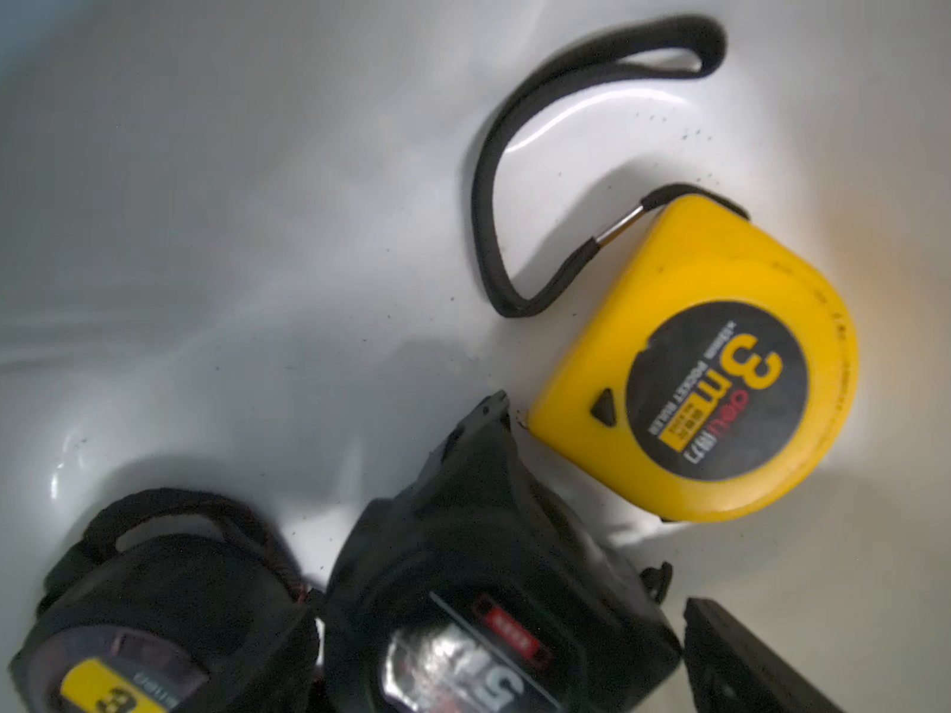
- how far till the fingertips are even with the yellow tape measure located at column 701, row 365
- 0.8 centimeters
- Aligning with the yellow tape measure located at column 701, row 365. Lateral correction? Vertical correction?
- 3.9 centimeters to the right and 5.6 centimeters up
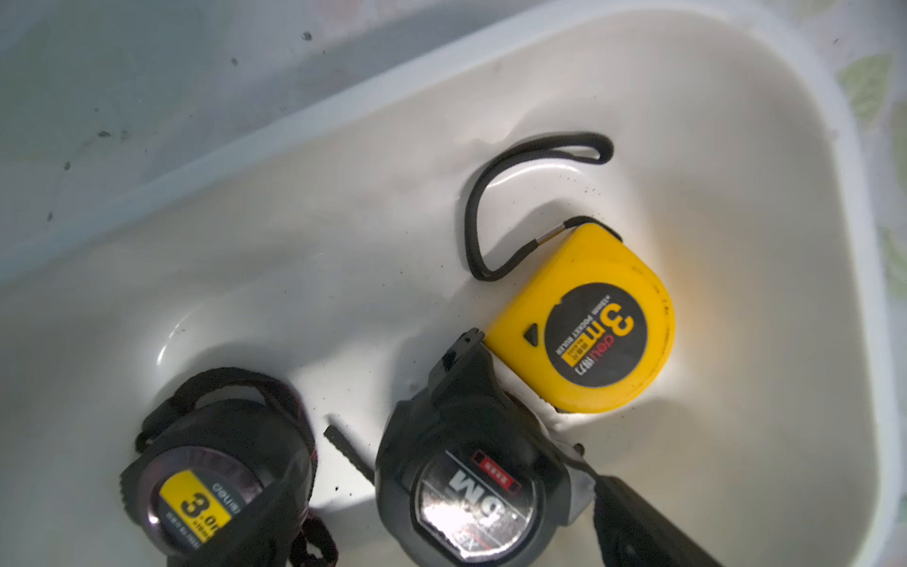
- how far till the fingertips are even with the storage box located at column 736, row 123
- 2.8 centimeters
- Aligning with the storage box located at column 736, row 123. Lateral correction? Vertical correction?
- 7.4 centimeters to the right and 9.0 centimeters up
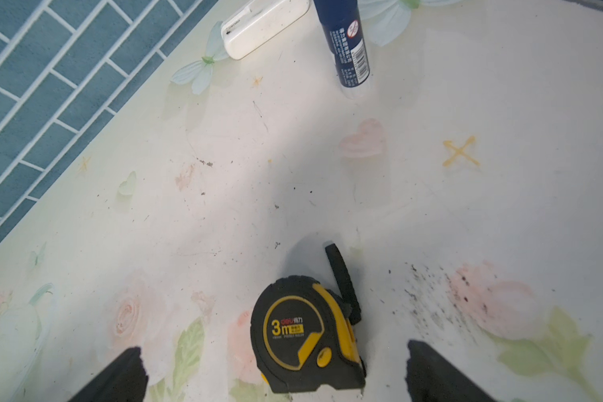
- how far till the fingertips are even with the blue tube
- 14.9 centimeters
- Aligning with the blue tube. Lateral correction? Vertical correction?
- 4.6 centimeters to the right and 10.7 centimeters up
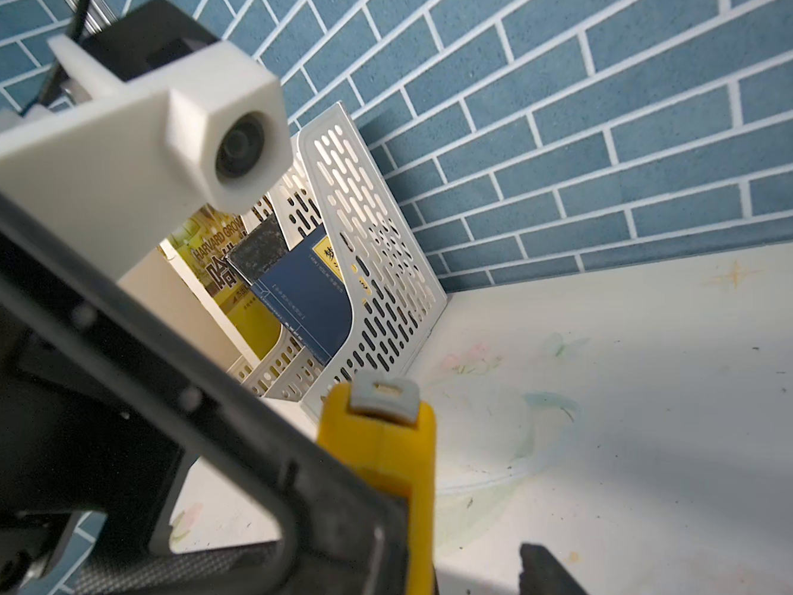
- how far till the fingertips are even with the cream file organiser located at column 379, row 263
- 39.7 centimeters
